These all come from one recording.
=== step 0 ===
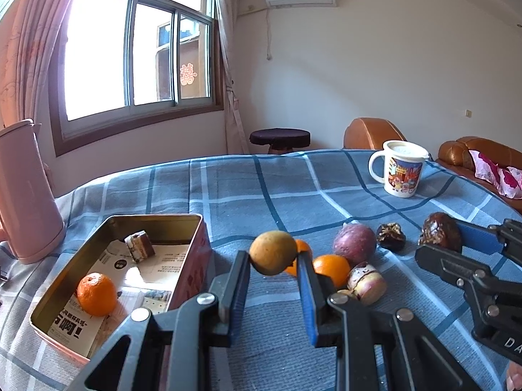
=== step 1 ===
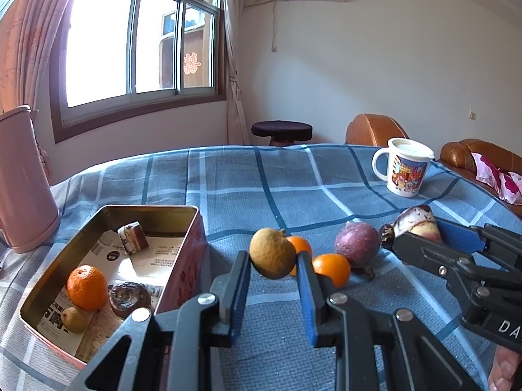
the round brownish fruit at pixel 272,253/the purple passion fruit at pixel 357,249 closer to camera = round brownish fruit
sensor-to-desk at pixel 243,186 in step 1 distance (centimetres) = 35.9
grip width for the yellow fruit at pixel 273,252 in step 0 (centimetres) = 2.6
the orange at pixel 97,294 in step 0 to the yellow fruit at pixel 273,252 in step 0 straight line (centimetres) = 17.8
